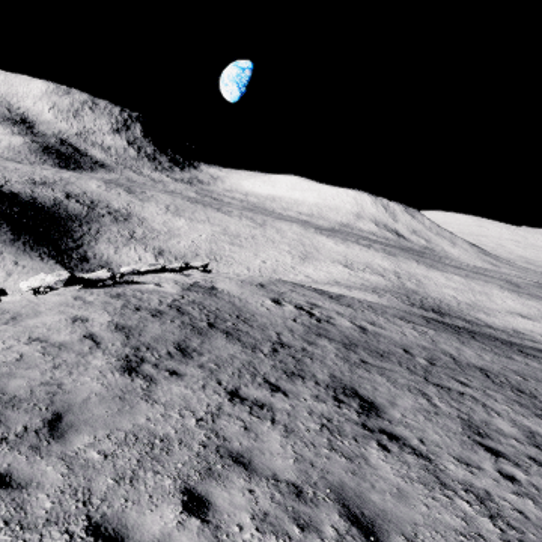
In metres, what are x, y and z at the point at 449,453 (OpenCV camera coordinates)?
(3.07, 3.17, 8.00)

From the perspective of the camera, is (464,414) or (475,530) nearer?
(475,530)

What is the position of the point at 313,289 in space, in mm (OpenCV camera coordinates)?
(2314, 1108, 25083)

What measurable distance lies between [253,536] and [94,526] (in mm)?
1622

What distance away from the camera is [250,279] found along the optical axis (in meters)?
23.5

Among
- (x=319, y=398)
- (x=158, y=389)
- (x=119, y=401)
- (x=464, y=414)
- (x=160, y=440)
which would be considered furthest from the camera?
(x=464, y=414)

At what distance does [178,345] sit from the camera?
10821 mm

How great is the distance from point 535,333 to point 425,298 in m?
17.6

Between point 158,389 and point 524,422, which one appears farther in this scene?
point 524,422

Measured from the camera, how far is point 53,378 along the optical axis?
312 inches

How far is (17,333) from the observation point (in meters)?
10.0

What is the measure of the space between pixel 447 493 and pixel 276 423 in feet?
9.15

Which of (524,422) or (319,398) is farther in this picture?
(524,422)

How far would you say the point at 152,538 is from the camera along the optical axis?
4754 millimetres

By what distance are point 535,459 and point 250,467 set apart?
5.57m

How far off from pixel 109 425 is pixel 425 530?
441 cm

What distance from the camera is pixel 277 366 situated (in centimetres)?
1074

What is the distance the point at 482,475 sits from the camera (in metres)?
7.47

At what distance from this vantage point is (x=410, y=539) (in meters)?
5.48

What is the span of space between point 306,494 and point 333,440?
5.73 ft

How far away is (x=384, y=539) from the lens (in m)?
5.39

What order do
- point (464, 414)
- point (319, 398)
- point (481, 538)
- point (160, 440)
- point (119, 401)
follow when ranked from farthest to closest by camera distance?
1. point (464, 414)
2. point (319, 398)
3. point (119, 401)
4. point (160, 440)
5. point (481, 538)

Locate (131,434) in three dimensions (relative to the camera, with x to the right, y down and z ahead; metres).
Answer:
(-1.90, 2.29, 6.65)
